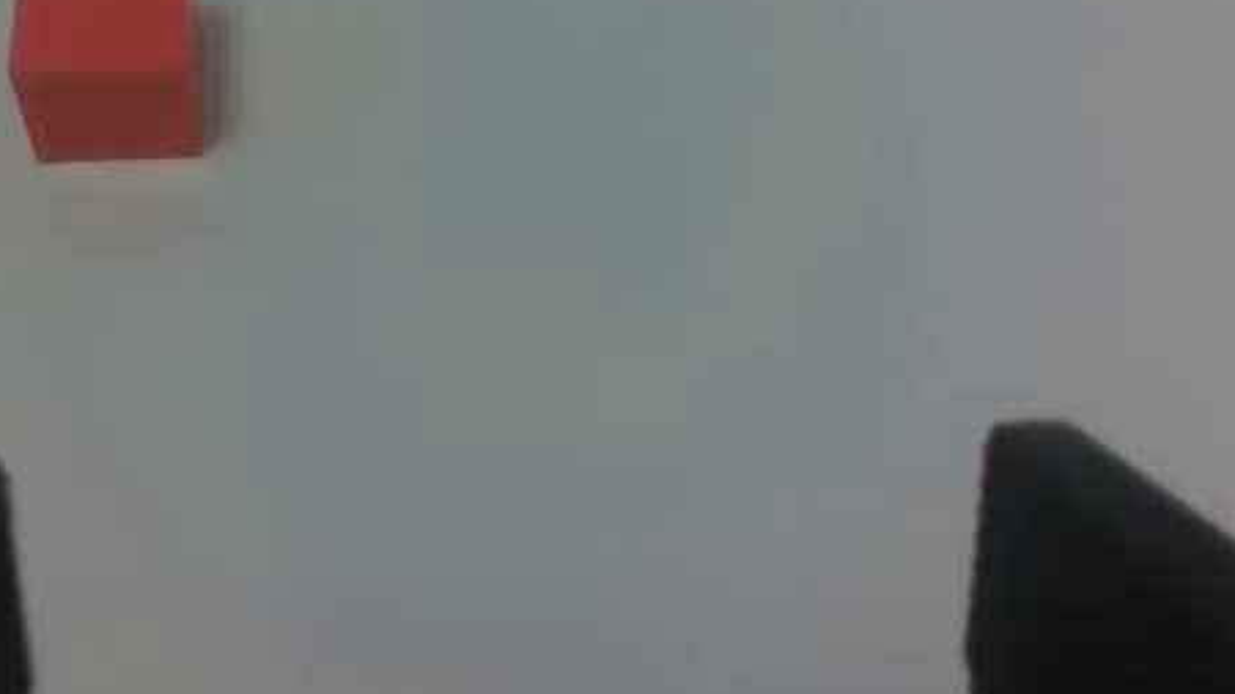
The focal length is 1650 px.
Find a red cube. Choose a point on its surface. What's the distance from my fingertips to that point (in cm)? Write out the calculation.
Where the fingertips would meet: pixel (481, 528), depth ≈ 12.0 cm
Red cube: pixel (108, 48), depth ≈ 38.0 cm
Ahead = object depth - fingertip depth = 38.0 - 12.0 = 26.0 cm
Right of the fingertips ≈ -7.6 cm
Down from the fingertips ≈ -4.4 cm
Straight-line distance = √(ahead² + right² + down²) = √(26.0² + (-7.6)² + (-4.4)²) = 27.4 cm
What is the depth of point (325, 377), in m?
0.372
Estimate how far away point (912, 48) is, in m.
0.427
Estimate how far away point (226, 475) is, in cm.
35.8
